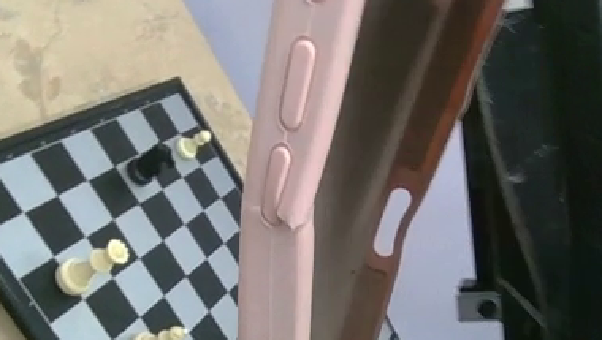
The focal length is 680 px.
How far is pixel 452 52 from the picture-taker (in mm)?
145

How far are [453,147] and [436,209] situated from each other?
7.7 cm

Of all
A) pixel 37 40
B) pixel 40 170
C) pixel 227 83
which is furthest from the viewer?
pixel 227 83

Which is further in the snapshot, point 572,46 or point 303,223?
point 572,46

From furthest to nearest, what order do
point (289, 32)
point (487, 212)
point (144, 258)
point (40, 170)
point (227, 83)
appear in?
point (227, 83) → point (144, 258) → point (40, 170) → point (487, 212) → point (289, 32)

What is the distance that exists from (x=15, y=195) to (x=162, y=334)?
13.7 centimetres

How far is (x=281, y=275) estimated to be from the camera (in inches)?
4.05

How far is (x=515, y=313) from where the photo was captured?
0.643ft

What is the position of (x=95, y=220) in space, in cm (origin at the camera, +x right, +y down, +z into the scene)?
(-15.3, 3.9, 51.0)

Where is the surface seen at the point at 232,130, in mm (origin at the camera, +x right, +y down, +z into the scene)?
(-77, -42, 775)

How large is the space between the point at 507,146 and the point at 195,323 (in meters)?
0.415

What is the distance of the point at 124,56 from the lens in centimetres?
67.3

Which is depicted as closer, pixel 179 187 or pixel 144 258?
pixel 144 258

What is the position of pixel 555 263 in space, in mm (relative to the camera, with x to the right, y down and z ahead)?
(59, 22, 155)

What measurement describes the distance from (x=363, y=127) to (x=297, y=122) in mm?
51

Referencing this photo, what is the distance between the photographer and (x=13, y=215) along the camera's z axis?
0.454m

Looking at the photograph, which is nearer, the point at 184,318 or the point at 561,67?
the point at 561,67

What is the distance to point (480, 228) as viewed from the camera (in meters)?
0.215

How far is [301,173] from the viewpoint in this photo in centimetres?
9.9

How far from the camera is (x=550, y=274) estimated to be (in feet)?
0.506

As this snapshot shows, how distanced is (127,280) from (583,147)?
1.387ft

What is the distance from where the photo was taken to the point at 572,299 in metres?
0.145
